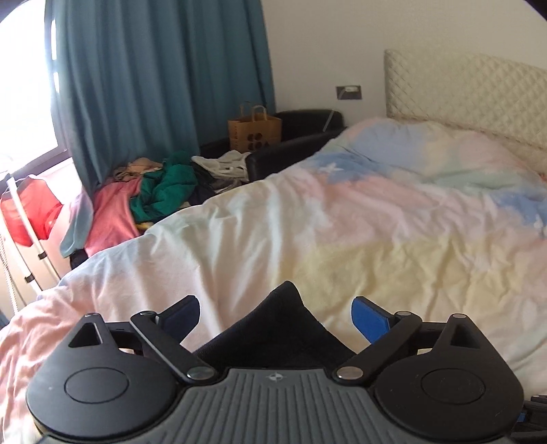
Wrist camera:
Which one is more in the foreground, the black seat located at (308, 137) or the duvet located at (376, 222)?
The duvet.

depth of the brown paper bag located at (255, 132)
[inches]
57 inches.

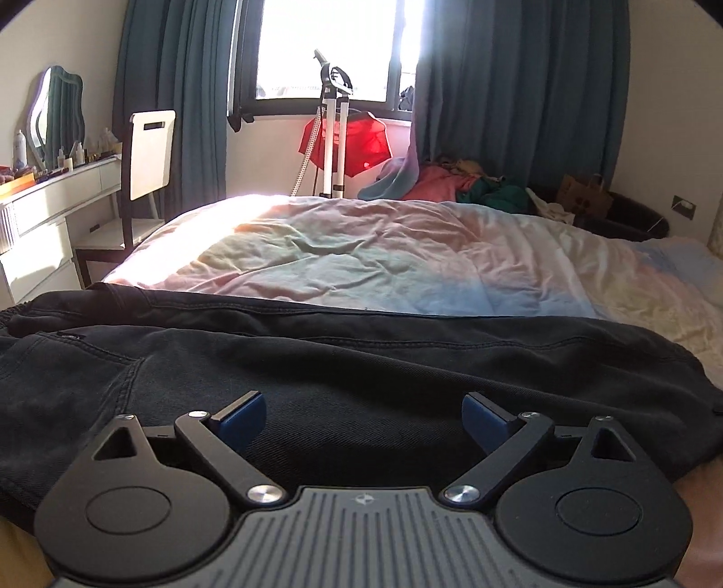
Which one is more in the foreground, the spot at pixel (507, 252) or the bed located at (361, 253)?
The bed located at (361, 253).

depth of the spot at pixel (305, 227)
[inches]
24 inches.

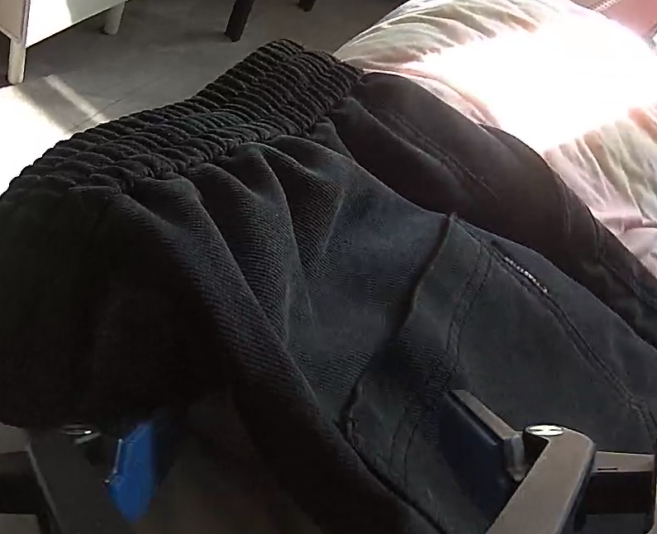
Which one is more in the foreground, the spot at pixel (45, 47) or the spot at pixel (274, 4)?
The spot at pixel (45, 47).

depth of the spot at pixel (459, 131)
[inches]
14 inches.

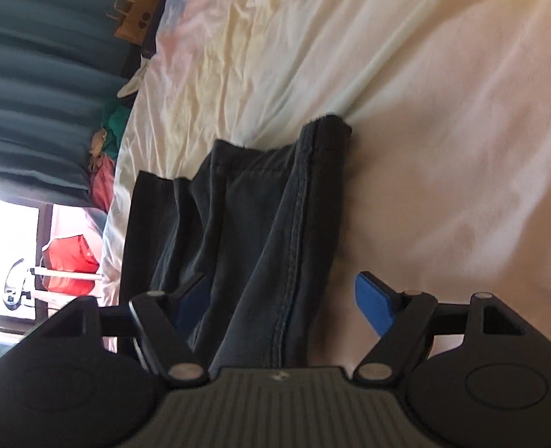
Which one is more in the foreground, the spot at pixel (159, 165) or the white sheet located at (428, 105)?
The white sheet located at (428, 105).

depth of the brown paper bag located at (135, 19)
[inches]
52 inches.

